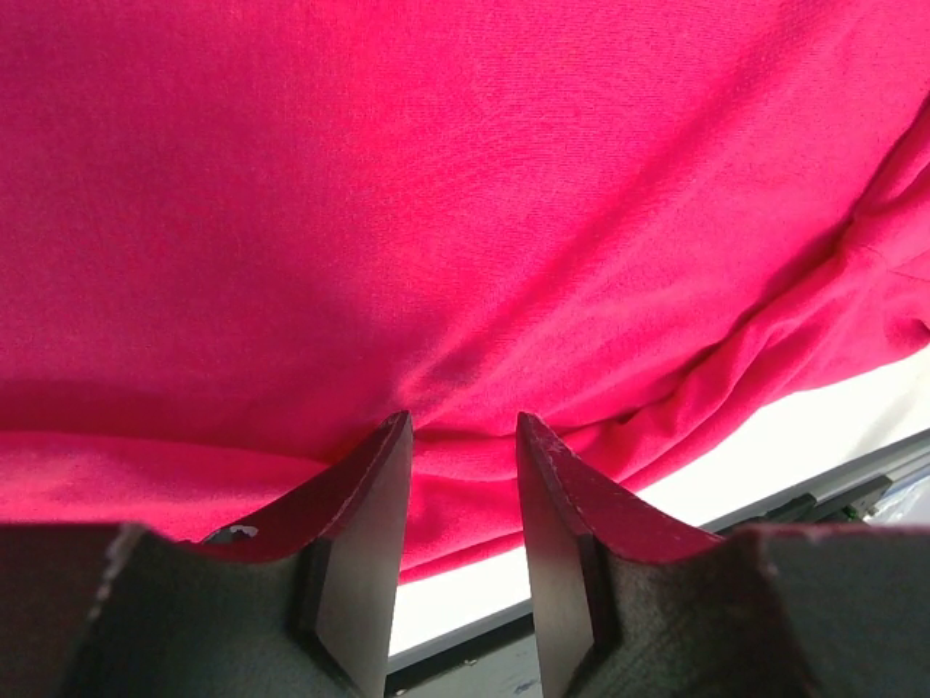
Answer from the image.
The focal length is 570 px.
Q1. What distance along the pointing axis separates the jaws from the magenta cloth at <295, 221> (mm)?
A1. Approximately 9 mm.

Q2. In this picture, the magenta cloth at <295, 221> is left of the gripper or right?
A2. Left, judging by the image.

